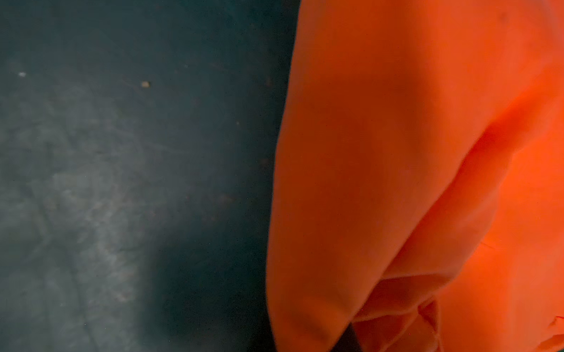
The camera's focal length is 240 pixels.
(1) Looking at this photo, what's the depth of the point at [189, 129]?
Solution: about 95 mm
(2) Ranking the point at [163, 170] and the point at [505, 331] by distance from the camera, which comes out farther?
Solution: the point at [505, 331]
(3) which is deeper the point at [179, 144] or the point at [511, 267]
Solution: the point at [511, 267]
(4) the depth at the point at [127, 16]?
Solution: about 83 mm
